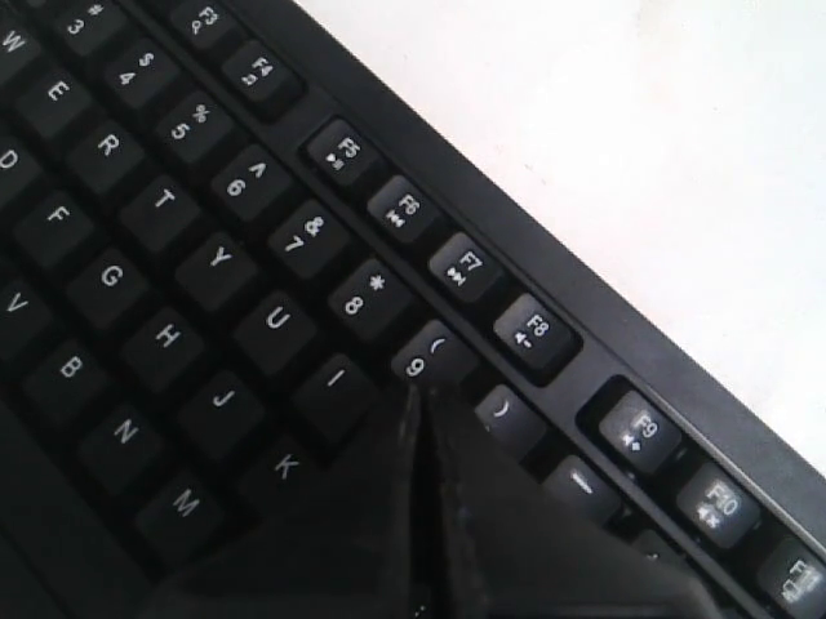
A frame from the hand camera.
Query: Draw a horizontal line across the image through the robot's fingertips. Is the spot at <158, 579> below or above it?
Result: below
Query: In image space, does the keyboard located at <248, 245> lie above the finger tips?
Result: yes
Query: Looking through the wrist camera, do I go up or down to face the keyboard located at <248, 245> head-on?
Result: up
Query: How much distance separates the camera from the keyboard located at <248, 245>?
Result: about 14.0cm
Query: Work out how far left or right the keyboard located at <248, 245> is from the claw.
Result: 3.7cm to the left
